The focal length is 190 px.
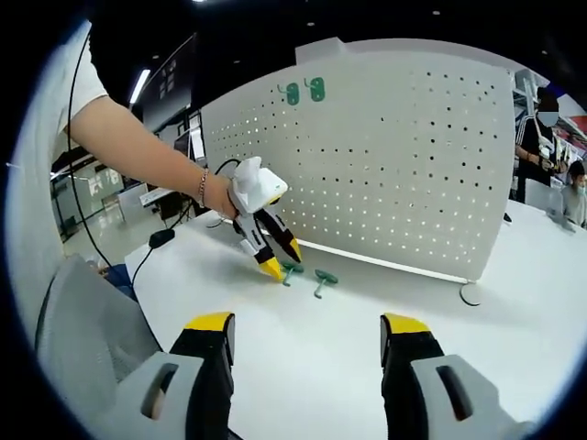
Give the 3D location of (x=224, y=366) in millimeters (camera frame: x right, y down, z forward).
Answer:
(-37, 66, 67)

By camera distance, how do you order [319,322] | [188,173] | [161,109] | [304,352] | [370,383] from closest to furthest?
[370,383] < [304,352] < [319,322] < [188,173] < [161,109]

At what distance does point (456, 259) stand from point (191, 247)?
0.603m

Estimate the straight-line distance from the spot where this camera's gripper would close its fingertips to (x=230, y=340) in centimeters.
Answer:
6.6

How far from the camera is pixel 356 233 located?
35.0cm

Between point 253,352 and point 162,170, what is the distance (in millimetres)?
303

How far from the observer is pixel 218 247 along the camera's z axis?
454 mm

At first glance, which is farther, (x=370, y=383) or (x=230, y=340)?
(x=370, y=383)

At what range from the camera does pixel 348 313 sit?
25.6cm

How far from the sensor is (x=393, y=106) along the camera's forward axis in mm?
221

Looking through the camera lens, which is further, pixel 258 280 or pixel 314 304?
pixel 258 280

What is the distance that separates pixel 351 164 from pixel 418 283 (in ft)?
0.771

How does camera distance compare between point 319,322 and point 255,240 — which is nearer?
point 319,322

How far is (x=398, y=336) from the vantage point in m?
0.077

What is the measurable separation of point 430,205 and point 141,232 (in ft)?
11.984

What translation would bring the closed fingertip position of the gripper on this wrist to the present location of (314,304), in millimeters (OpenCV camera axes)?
(4, 65, 150)

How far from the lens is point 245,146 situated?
411mm

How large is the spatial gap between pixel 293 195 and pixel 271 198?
120 millimetres

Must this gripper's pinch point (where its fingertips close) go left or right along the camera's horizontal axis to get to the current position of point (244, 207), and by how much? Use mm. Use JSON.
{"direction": "left", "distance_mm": 101}

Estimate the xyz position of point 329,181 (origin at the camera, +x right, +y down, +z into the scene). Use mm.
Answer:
(45, -77, 336)

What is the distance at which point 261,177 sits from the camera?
270 mm

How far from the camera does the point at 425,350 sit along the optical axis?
2.37 inches

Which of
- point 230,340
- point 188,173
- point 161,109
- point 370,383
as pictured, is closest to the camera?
point 230,340

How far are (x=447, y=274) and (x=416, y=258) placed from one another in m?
0.072

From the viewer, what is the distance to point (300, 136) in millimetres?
327

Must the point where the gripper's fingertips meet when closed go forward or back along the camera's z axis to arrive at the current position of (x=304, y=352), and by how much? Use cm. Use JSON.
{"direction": "forward", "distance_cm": 7.6}

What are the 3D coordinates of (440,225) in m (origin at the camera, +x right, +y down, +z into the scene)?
(0.217, 0.001, 0.254)
